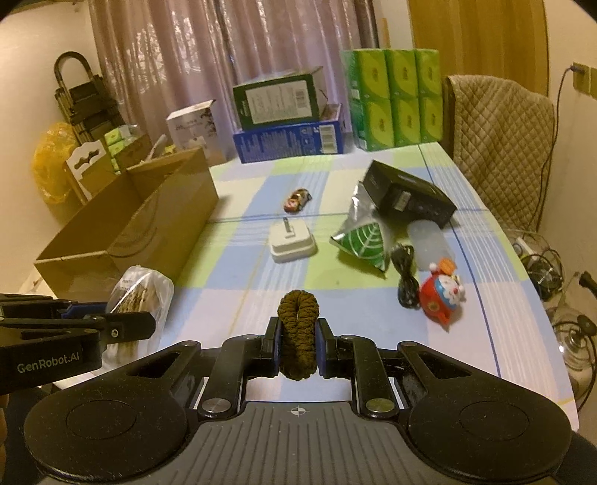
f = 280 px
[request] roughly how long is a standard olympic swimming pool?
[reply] An Olympic swimming pool is 50 meters long.
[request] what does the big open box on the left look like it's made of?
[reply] It looks like it's made of cardboard.
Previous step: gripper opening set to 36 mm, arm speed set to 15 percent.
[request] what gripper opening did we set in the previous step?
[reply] The gripper opening was set to 36 mm.
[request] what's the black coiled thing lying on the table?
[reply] It looks like a bundled-up black cable.
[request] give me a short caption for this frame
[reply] A robot gripper holds a brown braided item over a checked tablecloth scattered with small objects and boxes.
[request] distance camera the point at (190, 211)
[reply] roughly 462 mm
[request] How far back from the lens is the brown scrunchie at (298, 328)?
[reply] roughly 123 mm
